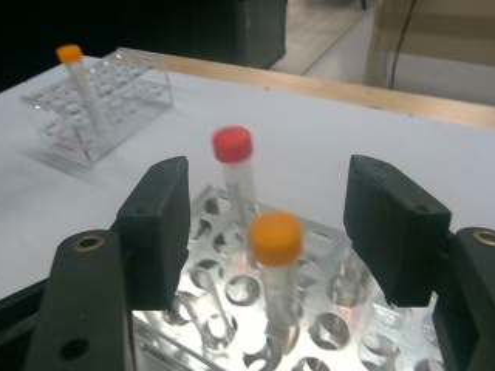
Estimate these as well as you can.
Is the width of the red cap seen at (231, 138) above 40 millimetres?
Answer: no
Between the orange-capped tube seen at (274, 232) and the red cap seen at (231, 138), how far is it? (Unit: millimeters) Digits only.
Answer: 64
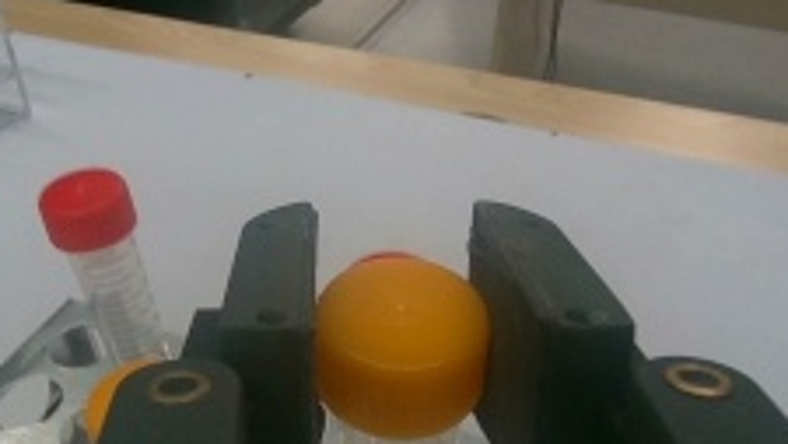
Between the red cap seen at (89, 215) and the orange cap seen at (404, 319), how far is it? (Unit: millimeters) Digits only.
Answer: 106
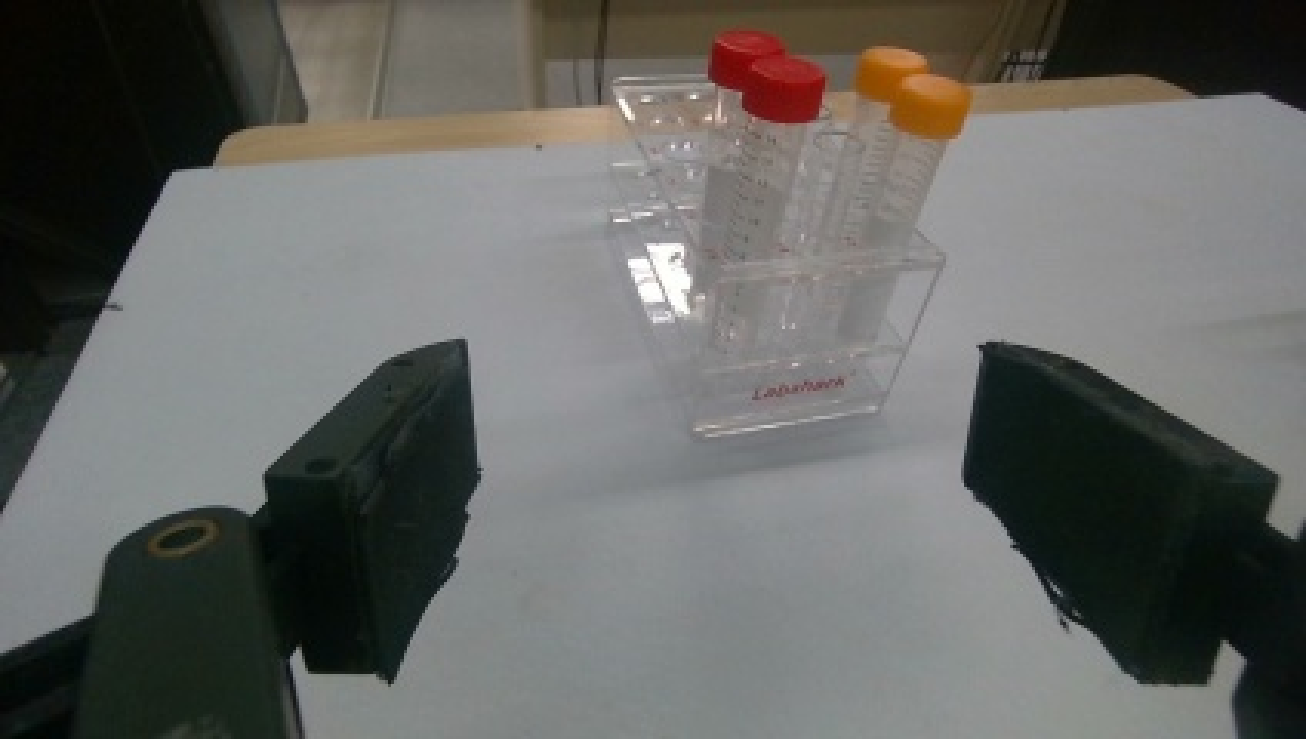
Between the red cap seen at (786, 81) and the orange cap seen at (931, 103), how far is it? (Unit: millimeters) Digits only.
Answer: 44
